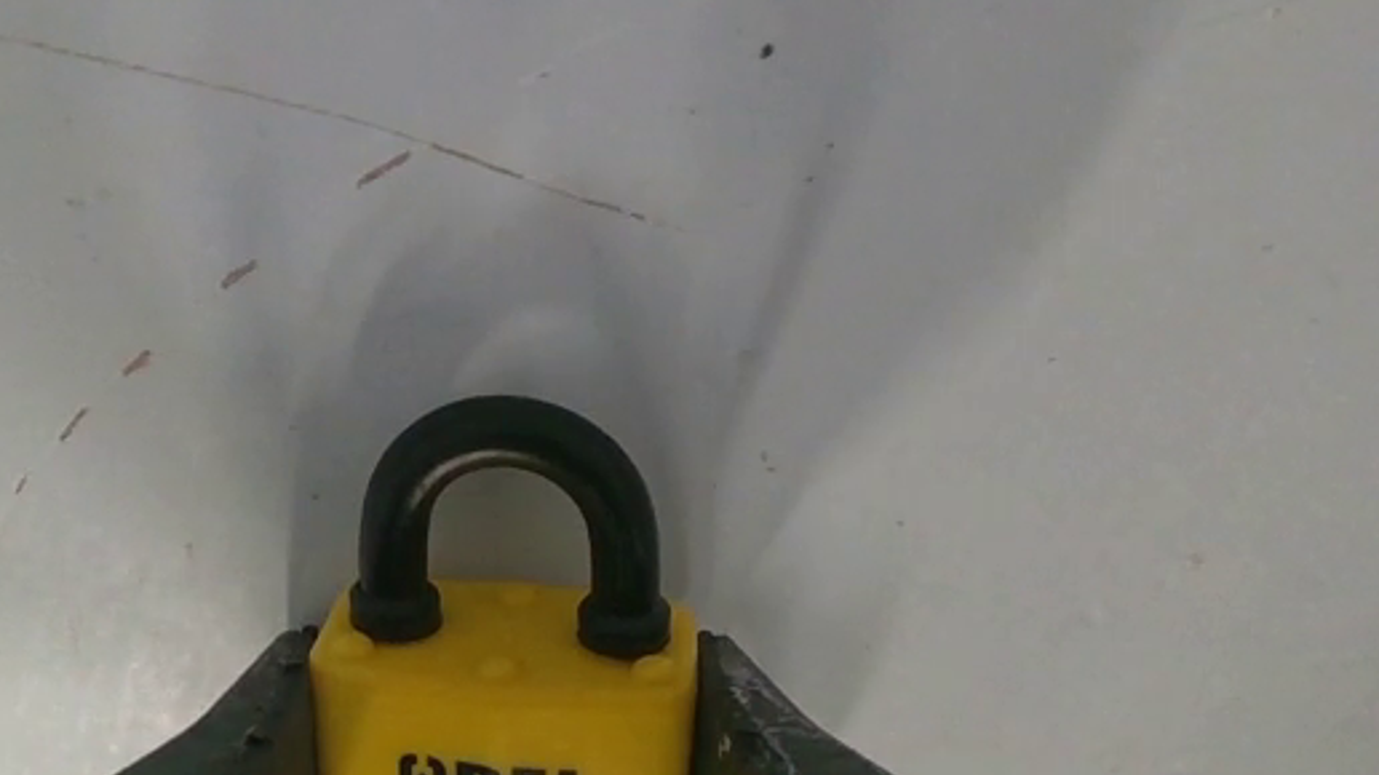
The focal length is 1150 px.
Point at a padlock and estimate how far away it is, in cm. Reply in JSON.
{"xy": [503, 693], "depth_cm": 12.4}
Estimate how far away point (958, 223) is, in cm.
13.0
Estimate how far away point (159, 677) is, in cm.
15.0
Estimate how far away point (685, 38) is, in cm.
11.5
